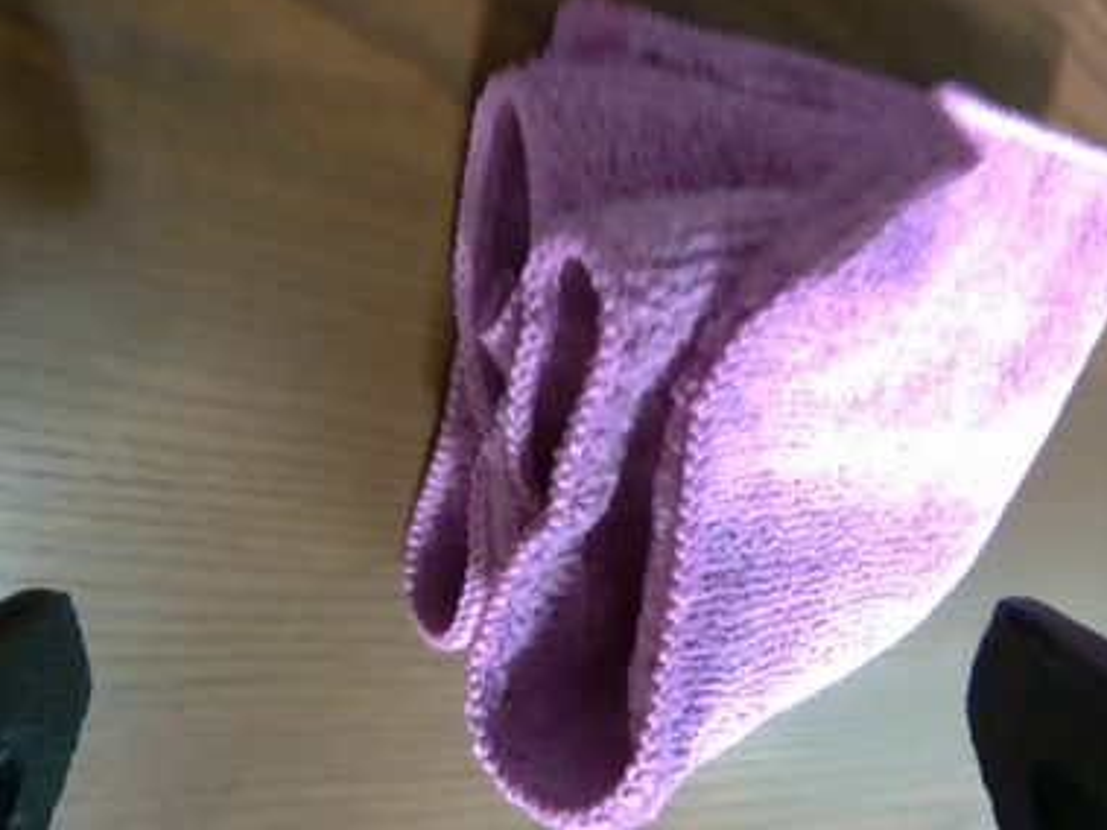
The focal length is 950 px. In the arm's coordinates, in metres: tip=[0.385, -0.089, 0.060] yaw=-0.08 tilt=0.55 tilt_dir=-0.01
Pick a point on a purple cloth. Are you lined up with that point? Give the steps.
Purple cloth: pixel (793, 258)
Where the gripper would land: (279, 361)
Error right in the picture: about 0.053 m
Error up in the picture: about 0.025 m
Picture right, in the arm's axes = (cos(yaw), sin(yaw)) = (cos(-0.08), sin(-0.08)) = (0.997, -0.080)
Picture up, in the arm's axes = (-sin(yaw), cos(yaw)) = (0.080, 0.997)
Move = error right * picture right + error up * picture up = 0.053 * (0.997, -0.080) + 0.025 * (0.080, 0.997) = (0.055, 0.021) m
Target = tip + move = (0.385, -0.089) + (0.055, 0.021) = (0.440, -0.068) m
Length of the move = sqrt(0.055^2 + 0.021^2) = 0.059 m
Lined up (within 0.02 m)? 0.059 >= 0.02, so no
